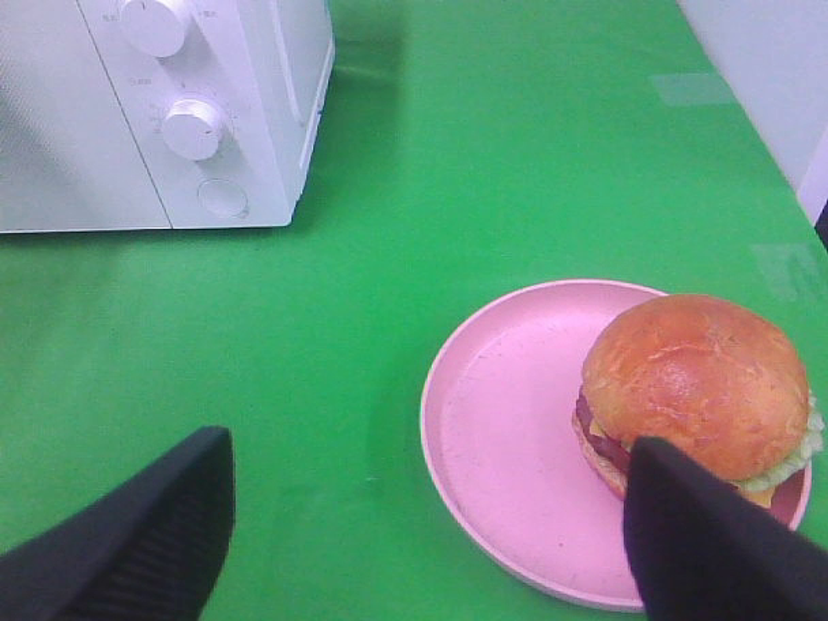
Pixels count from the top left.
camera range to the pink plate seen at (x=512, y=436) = 392mm
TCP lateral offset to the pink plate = 49mm to the right
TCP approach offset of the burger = 153mm
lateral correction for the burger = Right
